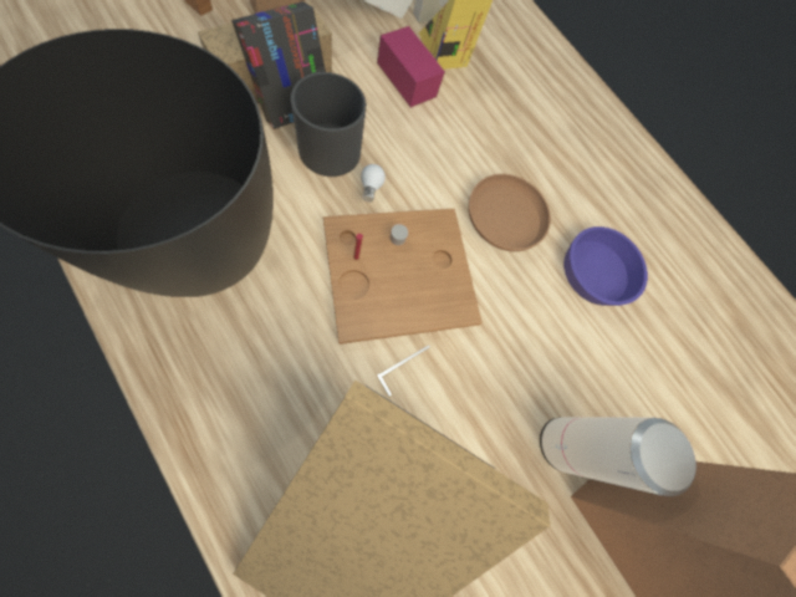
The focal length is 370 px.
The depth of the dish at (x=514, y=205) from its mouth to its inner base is 13 mm.
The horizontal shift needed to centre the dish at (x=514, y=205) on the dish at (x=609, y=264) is 134 mm.
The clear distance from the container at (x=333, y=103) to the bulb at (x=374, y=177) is 15 mm.
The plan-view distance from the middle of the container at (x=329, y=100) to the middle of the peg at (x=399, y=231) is 143 mm.
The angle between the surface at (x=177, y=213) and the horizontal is 0°.
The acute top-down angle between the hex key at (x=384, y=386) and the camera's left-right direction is 32°.
